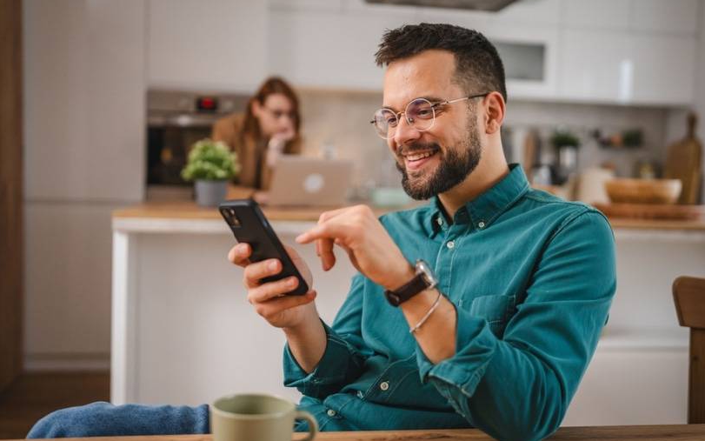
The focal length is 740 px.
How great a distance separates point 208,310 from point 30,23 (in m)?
2.29

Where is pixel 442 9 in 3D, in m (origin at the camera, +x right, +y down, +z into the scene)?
(0.50, -1.17, 4.08)

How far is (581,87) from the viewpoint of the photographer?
483 cm

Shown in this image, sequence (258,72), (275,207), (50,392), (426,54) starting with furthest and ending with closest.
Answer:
(258,72) > (50,392) > (275,207) > (426,54)

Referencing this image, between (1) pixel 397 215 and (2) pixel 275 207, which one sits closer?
(1) pixel 397 215

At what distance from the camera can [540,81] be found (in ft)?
15.7

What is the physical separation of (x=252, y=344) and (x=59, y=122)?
2.11 metres

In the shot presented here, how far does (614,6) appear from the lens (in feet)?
15.9

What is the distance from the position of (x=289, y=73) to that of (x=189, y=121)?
679 millimetres

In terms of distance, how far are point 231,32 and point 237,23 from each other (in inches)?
2.4

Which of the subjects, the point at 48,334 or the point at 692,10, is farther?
the point at 692,10

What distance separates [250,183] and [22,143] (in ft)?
4.11

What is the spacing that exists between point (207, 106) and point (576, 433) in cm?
371

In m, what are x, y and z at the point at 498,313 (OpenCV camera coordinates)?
(0.23, 0.15, 1.15)

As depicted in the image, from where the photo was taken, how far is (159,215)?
8.26 ft

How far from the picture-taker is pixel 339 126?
5.02 meters

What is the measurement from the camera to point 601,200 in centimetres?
491

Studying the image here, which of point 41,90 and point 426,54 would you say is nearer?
point 426,54

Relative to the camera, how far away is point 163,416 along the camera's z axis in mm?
1117

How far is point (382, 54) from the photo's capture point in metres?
1.30

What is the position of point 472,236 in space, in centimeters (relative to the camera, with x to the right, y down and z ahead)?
(21, 3, 129)

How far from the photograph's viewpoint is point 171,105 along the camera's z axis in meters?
4.29

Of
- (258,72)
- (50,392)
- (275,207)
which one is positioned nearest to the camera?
(275,207)
